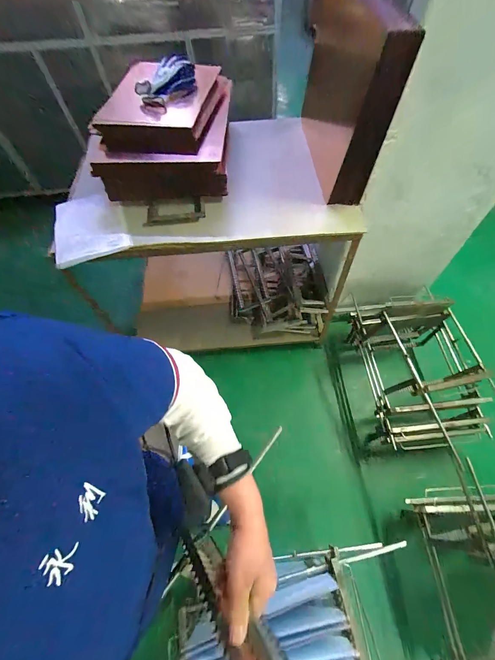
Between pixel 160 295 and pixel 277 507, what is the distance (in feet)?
4.50

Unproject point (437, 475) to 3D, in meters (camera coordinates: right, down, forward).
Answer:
(0.894, 0.685, 1.316)

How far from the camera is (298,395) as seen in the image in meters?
1.78

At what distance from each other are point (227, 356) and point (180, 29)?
1.94 meters

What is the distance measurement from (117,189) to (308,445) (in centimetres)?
157.0

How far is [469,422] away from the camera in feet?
3.97

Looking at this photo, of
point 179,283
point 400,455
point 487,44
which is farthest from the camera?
point 179,283

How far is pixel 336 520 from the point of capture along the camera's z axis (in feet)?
4.65

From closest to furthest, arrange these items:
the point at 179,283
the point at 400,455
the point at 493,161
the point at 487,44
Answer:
1. the point at 487,44
2. the point at 493,161
3. the point at 400,455
4. the point at 179,283

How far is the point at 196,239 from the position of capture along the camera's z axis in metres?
0.96

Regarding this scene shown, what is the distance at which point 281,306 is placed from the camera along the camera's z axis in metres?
1.57

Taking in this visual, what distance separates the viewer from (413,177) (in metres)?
1.00

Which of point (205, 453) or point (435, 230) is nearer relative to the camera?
point (205, 453)

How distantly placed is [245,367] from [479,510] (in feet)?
4.18

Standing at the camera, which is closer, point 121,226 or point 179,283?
point 121,226

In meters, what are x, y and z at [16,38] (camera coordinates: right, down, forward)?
(-1.116, -1.408, 1.476)

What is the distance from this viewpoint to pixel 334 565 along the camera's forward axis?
2.437 ft

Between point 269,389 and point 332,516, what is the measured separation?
756mm

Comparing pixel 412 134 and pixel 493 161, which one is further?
pixel 493 161

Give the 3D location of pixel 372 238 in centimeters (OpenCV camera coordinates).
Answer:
(57.9, -41.6, 132.6)

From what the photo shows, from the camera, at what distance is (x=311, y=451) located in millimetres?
1660

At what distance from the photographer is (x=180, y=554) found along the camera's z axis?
0.53 metres

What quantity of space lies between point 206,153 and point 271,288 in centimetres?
99.8
